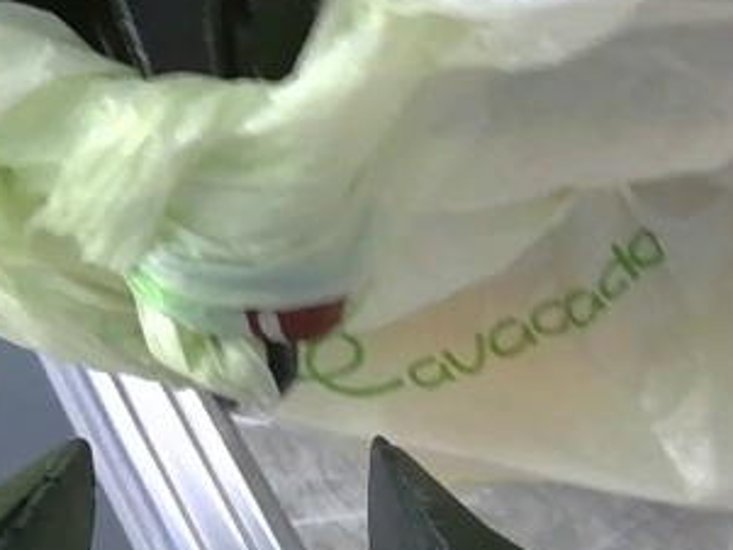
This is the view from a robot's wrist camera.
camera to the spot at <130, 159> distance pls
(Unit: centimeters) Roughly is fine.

13 cm.

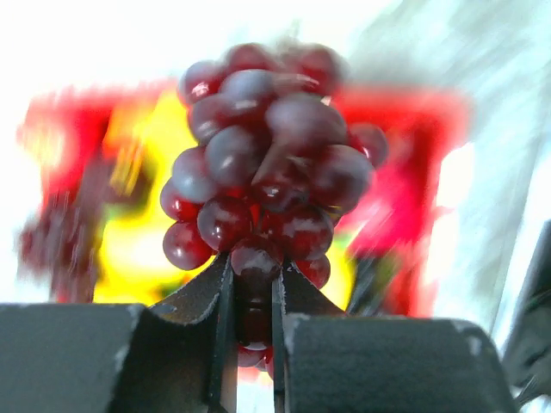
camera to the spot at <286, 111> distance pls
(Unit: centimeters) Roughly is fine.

13 cm.

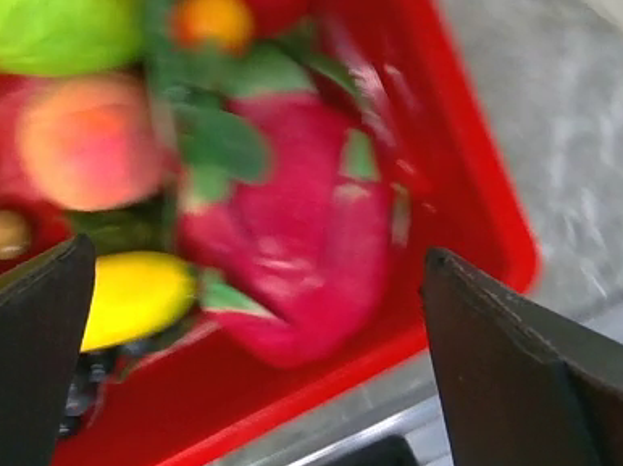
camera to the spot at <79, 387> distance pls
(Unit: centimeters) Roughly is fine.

29 cm.

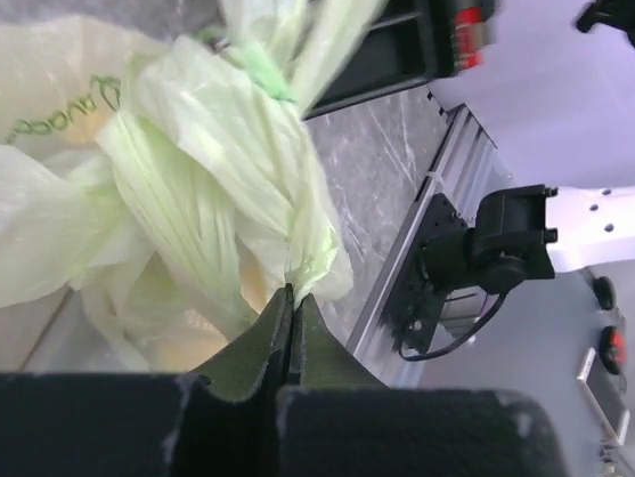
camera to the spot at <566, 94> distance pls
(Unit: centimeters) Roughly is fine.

60 cm.

